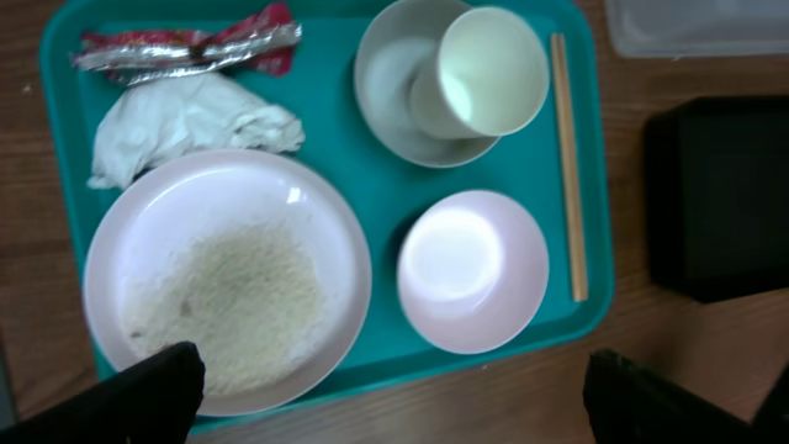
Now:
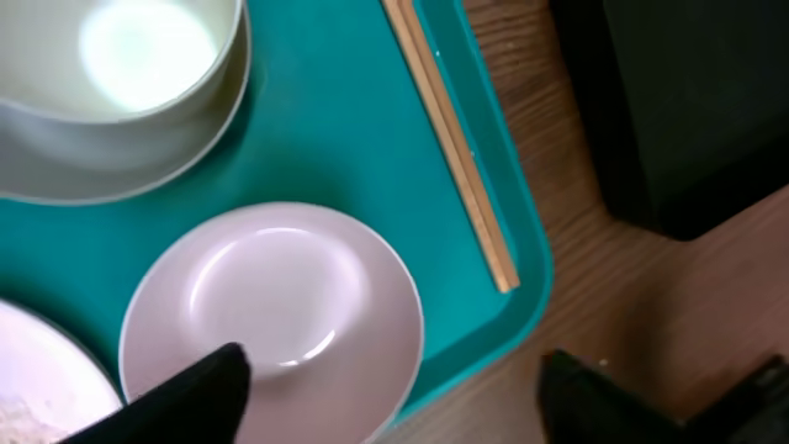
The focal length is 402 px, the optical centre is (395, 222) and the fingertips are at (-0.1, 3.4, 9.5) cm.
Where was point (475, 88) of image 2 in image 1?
[595, 172]
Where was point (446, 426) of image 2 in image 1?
[514, 381]
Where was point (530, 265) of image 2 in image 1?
[597, 289]
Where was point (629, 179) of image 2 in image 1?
[673, 255]
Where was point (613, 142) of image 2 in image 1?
[666, 230]
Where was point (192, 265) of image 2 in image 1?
[429, 218]
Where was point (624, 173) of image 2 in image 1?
[670, 250]
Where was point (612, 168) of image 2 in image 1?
[661, 246]
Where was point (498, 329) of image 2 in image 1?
[566, 325]
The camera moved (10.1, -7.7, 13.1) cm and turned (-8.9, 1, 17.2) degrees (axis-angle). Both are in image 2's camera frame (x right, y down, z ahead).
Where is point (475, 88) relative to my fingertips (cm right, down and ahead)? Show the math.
Match in image 1: (595, 172)
Lens distortion: small
With the camera's turn undone = (595, 172) rotated by (8.9, -1, -17.2) degrees = (561, 50)
Parallax in x = 561 − 475 = 86 px
Pixels from centre = 561 − 395 = 166 px
Depth = (focal length × move right − pixels from centre × move ahead) ÷ parallax = (402 × 10.1 − 166 × 13.1) ÷ 86 = (4060.2 − 2174.6) ÷ 86 = 1885.6 ÷ 86 = 21.9 cm
Right of the camera = (x − centre x) × depth ÷ focal length = (475 − 395) × 21.9 ÷ 402 = 4.4 cm
Down from the camera = (y − centre y) × depth ÷ focal length = (88 − 222) × 21.9 ÷ 402 = -7.3 cm
From the fingertips = (right, down, depth) − fingertips = (4.4, -7.3, 21.9) − (-0.1, 3.4, 9.5) = (4.5, -10.7, 12.4) cm
Would the fingertips close on that exact spot? no
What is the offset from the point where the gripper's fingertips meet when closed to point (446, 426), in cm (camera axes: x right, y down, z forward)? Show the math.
Match in image 1: (514, 381)
Lens distortion: small
With the camera's turn undone = (514, 381) rotated by (8.9, -1, -17.2) degrees = (533, 274)
Parallax in y = 274 − 426 = -152 px
Pixels from centre = 274 − 222 = 52 px
Depth = (focal length × move down − pixels from centre × move ahead) ÷ parallax = (402 × (-7.7) − 52 × 13.1) ÷ (-152) = (-3095.4 − 681.2) ÷ (-152) = -3776.6 ÷ (-152) = 24.8 cm
Right of the camera = (x − centre x) × depth ÷ focal length = (446 − 395) × 24.8 ÷ 402 = 3.1 cm
Down from the camera = (y − centre y) × depth ÷ focal length = (426 − 222) × 24.8 ÷ 402 = 12.6 cm
From the fingertips = (right, down, depth) − fingertips = (3.1, 12.6, 24.8) − (-0.1, 3.4, 9.5) = (3.2, 9.2, 15.3) cm
Would the fingertips close on that exact spot? no
